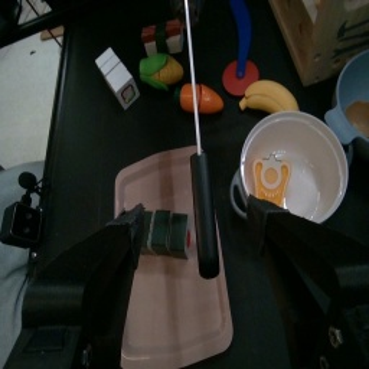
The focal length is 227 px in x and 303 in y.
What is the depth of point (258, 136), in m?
0.298
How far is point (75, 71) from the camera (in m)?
0.553
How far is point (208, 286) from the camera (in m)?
0.301
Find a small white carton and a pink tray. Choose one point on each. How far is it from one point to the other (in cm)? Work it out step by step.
Small white carton: at (115, 77), depth ≈ 43.8 cm
Pink tray: at (144, 310), depth ≈ 31.0 cm
Offset across the image ≈ 29.7 cm
Depth offset = 43.8 − 31.0 = 12.8 cm
Distance = √(offset across the image² + depth offset²) = √(29.7² + 12.8²) = 32.3 cm
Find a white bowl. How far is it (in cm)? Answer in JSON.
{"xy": [296, 167], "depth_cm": 30.4}
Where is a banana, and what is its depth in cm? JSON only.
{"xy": [270, 98], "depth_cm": 34.1}
